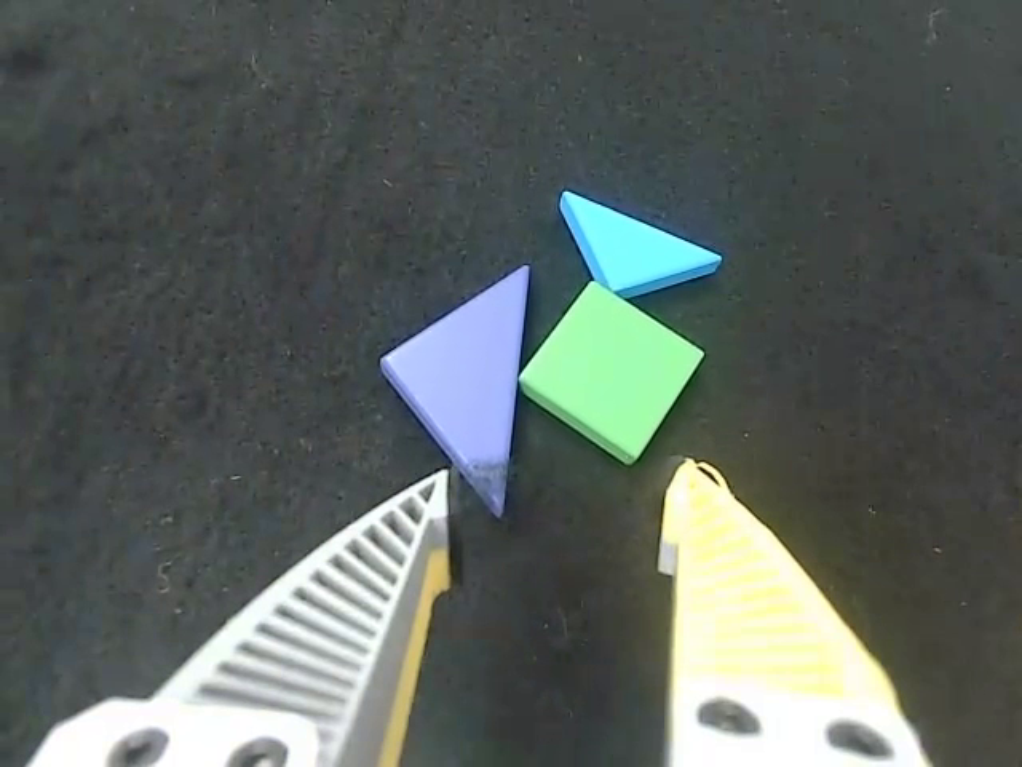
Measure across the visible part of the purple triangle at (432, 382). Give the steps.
Actual size ≈ 3.2 cm
Edges: (386, 378), (517, 392)
Apparent size = sqrt((517 - 386)^2 + (392 - 378)^2) = 132 px
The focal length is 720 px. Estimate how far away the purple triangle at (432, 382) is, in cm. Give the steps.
Depth = focal length * actual size / apparent size = 720 * 3.2 / 132 = 17.5 cm
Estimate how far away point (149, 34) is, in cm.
22.0
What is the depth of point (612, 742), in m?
0.158
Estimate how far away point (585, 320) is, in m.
0.184
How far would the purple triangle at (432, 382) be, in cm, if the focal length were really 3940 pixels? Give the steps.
Depth = focal length * actual size / apparent size = 3940 * 3.2 / 132 = 95.5 cm
